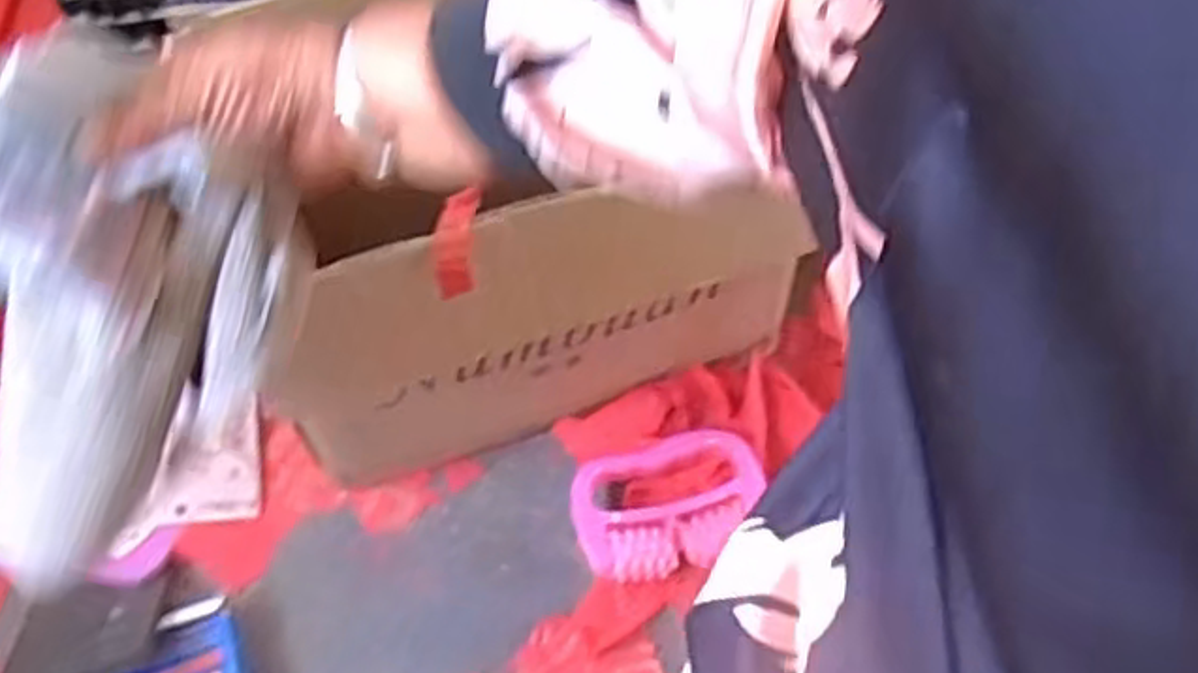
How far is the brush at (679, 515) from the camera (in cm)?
79.6
